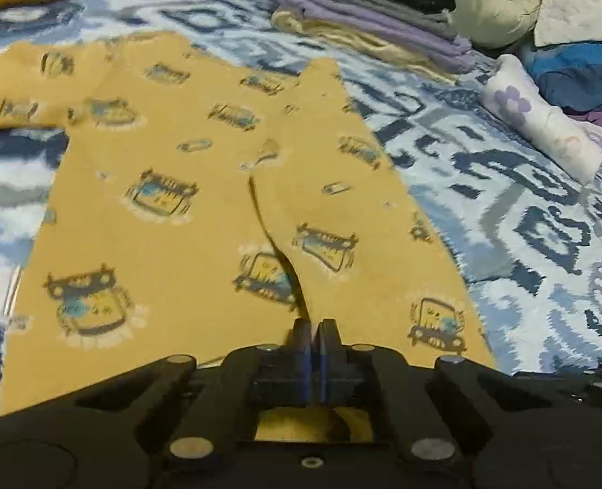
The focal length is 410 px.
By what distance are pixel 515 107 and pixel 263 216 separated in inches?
16.96

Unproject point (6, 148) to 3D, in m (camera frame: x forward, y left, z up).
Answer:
(0.171, 0.157, 0.050)

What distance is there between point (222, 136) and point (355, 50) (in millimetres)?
306

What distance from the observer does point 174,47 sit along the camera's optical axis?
0.29m

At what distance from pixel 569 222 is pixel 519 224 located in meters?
0.10

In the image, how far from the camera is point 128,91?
0.767ft

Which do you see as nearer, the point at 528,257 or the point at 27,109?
the point at 27,109

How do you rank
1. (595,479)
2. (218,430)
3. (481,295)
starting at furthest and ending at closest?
(481,295) → (218,430) → (595,479)

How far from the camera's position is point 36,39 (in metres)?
0.26

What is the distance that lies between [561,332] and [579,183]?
1.079ft

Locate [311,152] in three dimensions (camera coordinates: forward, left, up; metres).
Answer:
(0.246, -0.006, 0.056)

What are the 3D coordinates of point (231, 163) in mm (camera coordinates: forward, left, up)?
(219, 38, 44)

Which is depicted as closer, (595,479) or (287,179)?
(595,479)

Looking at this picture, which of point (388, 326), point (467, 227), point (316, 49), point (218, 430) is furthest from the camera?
point (316, 49)

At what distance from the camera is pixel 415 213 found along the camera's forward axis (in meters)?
0.24

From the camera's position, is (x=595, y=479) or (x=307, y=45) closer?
(x=595, y=479)

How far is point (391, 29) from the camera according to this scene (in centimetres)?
44.1

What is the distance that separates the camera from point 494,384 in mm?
78

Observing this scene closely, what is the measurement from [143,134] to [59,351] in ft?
0.44

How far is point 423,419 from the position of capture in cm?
6.9

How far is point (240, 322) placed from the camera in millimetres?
159

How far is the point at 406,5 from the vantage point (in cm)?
44.4

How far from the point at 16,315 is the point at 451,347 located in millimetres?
186
